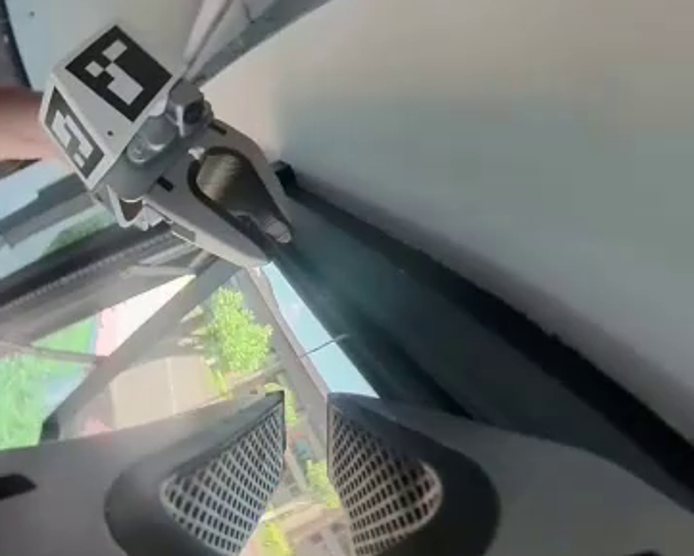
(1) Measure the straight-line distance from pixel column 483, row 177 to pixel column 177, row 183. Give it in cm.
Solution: 22.2
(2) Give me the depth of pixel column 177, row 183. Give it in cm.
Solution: 16.4
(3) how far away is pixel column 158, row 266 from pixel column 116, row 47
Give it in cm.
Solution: 45.1
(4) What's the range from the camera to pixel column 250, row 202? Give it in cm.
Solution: 21.0
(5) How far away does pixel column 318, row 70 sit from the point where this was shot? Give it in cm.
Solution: 29.7
